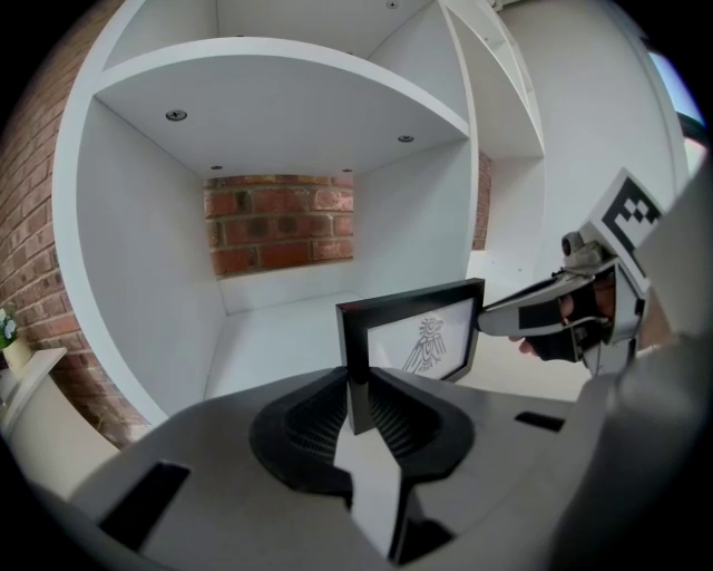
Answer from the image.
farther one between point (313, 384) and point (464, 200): point (464, 200)
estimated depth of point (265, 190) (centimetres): 29.8
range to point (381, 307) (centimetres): 10.8
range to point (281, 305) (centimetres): 30.0
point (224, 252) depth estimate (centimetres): 29.6
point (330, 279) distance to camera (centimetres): 33.6
